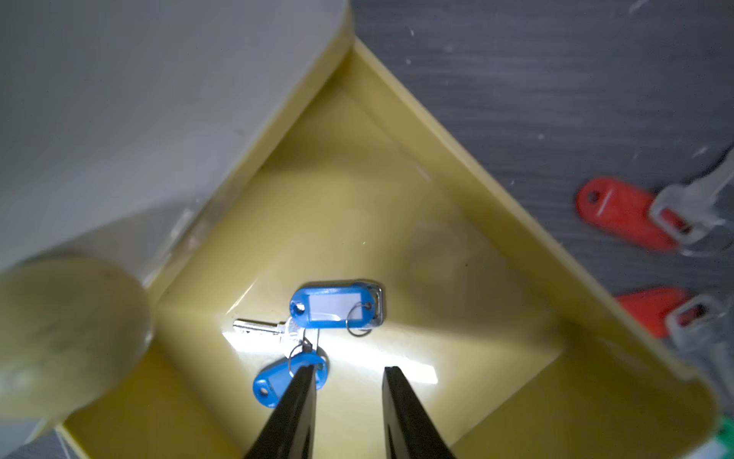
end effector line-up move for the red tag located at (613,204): Right by 12.4 centimetres, up by 4.3 centimetres.
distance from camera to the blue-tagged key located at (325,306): 14.5 centimetres.
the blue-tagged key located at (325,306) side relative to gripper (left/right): Left.
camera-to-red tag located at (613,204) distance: 12.4 centimetres.
